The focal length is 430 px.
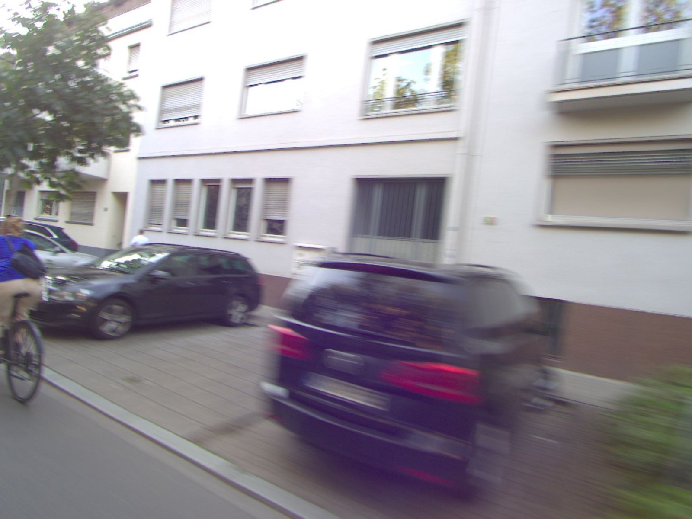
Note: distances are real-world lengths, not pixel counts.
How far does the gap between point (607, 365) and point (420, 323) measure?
243 inches

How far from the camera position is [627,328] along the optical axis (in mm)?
7458

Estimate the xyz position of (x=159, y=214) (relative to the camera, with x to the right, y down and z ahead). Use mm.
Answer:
(-6524, -1505, 14618)

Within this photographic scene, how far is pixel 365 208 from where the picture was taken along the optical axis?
11427 millimetres

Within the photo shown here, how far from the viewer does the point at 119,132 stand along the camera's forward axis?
8385 millimetres

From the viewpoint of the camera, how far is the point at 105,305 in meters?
6.07

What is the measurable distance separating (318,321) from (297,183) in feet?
28.5

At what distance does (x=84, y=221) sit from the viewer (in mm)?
17124

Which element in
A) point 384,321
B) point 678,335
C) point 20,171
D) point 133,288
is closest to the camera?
point 384,321

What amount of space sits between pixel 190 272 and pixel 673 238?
8297mm

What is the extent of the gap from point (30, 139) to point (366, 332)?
801 cm

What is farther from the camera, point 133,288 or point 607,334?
point 607,334

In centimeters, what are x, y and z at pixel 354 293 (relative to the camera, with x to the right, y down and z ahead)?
(7, 30, 383)

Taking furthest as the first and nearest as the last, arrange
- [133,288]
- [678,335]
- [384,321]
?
1. [678,335]
2. [133,288]
3. [384,321]

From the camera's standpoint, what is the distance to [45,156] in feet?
29.3

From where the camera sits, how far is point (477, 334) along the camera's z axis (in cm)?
289

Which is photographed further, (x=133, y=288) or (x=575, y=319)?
(x=575, y=319)

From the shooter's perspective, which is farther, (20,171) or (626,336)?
(20,171)

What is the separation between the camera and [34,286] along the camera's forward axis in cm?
368

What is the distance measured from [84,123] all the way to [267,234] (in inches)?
217

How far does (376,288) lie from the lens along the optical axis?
3.86 metres

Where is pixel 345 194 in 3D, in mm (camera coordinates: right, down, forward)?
(-19, -1548, 10632)

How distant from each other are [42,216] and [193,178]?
36.0 ft
